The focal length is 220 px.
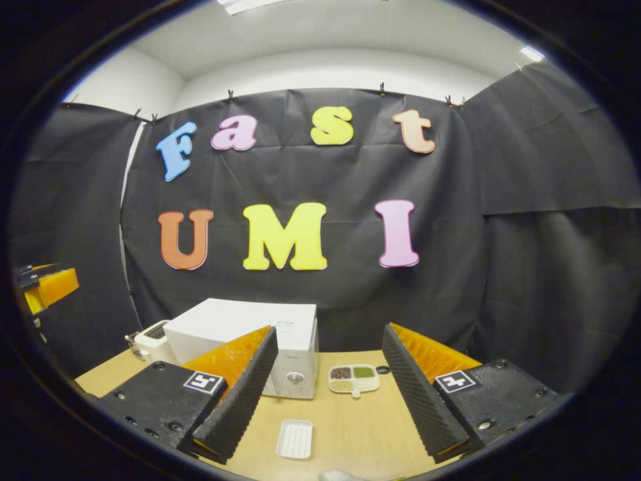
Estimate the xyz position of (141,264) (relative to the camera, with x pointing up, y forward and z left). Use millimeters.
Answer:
(-148, 884, 1016)

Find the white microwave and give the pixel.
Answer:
[247,327]

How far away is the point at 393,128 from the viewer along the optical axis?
0.848m

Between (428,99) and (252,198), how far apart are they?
3.716 feet

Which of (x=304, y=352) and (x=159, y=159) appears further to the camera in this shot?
(x=159, y=159)

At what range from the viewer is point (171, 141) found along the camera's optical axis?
2.735ft

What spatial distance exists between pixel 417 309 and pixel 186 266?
43.24 inches

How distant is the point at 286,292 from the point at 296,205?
0.414 meters

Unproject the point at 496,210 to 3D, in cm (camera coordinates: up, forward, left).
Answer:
(15.5, 69.8, -77.4)

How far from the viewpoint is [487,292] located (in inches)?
30.35

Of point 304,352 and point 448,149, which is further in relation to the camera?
point 448,149

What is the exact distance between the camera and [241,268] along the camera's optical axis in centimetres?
87.5

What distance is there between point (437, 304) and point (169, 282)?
4.309 ft

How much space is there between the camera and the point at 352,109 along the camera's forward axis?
2.813 ft

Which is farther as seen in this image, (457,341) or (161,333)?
(457,341)

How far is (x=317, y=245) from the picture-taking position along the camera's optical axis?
0.879 meters

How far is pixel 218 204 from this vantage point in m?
0.869

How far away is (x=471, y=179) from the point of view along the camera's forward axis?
2.633 feet
